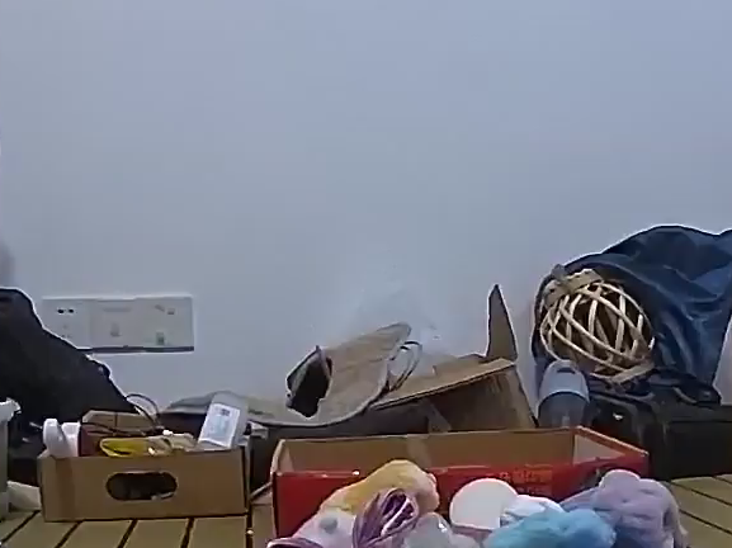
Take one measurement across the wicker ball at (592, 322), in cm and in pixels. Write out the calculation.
Physical span: about 21.1 cm
Edges: (539, 295), (652, 354)
Apparent span = sqrt((652 - 539)^2 + (354 - 295)^2) = 127 px
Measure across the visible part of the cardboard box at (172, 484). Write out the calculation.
Physical span: about 21.6 cm
Edges: (41, 490), (246, 481)
Apparent span = sqrt((246 - 41)^2 + (490 - 481)^2) = 205 px
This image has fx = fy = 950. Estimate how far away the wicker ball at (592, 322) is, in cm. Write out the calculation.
Distance = focal length * physical span / apparent span = 950 * 21.1 / 127 = 157.8 cm
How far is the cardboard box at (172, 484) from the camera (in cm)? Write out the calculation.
Distance = focal length * physical span / apparent span = 950 * 21.6 / 205 = 100.1 cm
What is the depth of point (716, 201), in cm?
167.5
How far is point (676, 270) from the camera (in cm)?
147.9
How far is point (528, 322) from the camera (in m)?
1.618
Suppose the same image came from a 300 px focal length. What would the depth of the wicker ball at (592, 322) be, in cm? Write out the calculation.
Distance = focal length * physical span / apparent span = 300 * 21.1 / 127 = 49.8 cm
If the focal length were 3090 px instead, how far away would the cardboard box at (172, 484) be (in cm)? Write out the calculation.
Distance = focal length * physical span / apparent span = 3090 * 21.6 / 205 = 325.6 cm
